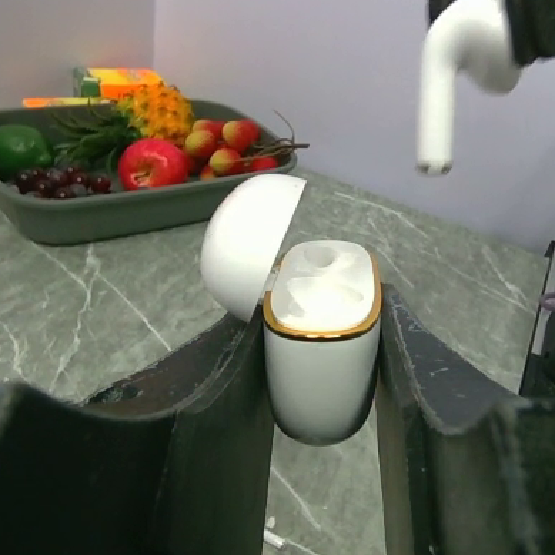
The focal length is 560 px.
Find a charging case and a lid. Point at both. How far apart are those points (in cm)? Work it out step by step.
Charging case: at (318, 296), depth ~ 10.9 cm
Lid: at (246, 230), depth ~ 11.0 cm
Offset across the image ~ 1.9 cm
Depth offset = 11.0 - 10.9 = 0.1 cm
Distance = sqrt(offset across the image**2 + depth offset**2) = sqrt(1.9**2 + 0.1**2) = 1.9 cm
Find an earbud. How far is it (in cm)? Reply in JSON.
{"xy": [467, 39], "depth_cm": 8.9}
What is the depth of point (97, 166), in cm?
69.1
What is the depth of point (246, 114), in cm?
91.6
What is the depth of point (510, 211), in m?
0.807
